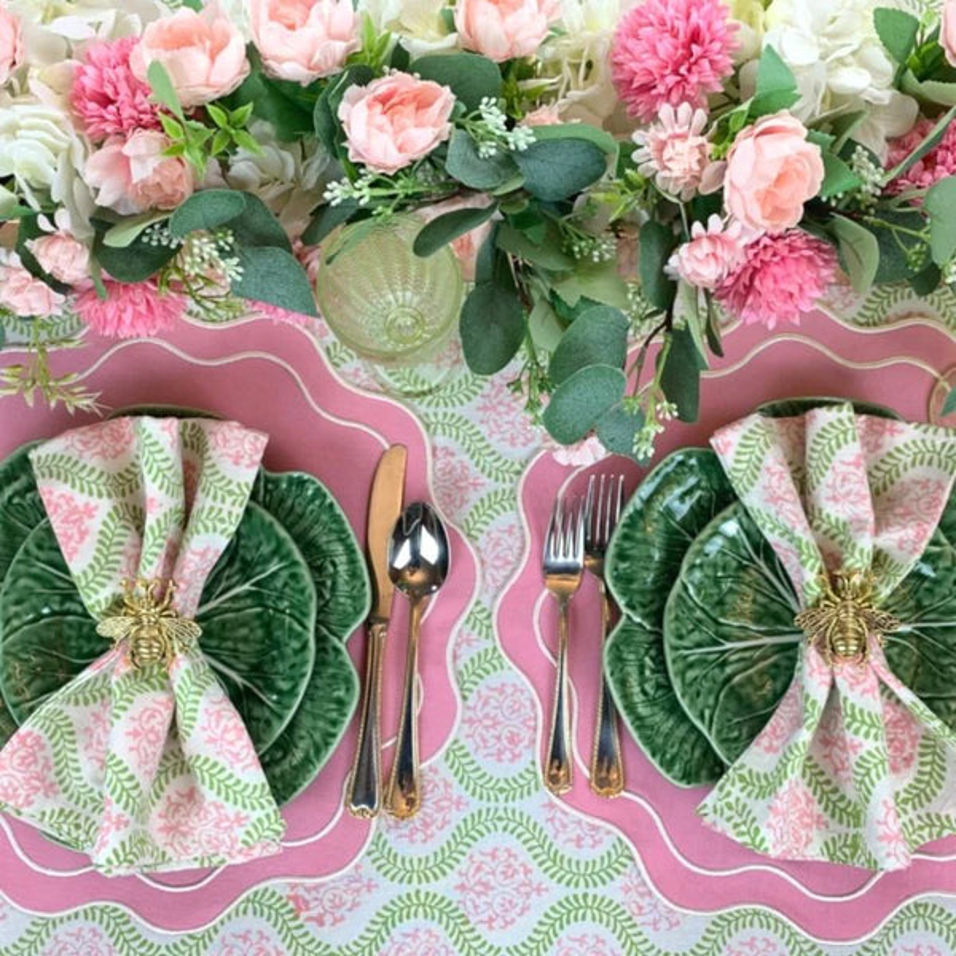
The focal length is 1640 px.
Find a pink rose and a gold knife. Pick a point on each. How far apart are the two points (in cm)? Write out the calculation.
Pink rose: pixel (771, 174), depth ≈ 86.1 cm
Gold knife: pixel (378, 630), depth ≈ 109.0 cm
Offset in the image plane ≈ 34.1 cm
Depth offset = 109.0 - 86.1 = 22.9 cm
Distance = √(offset in the image plane² + depth offset²) = √(34.1² + 22.9²) = 41.1 cm
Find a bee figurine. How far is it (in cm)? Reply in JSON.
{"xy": [148, 623], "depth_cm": 104.1}
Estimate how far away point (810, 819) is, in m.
1.049
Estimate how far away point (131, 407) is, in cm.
110.8
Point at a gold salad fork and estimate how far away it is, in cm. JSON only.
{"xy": [595, 552], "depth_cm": 109.1}
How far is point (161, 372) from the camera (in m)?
1.124
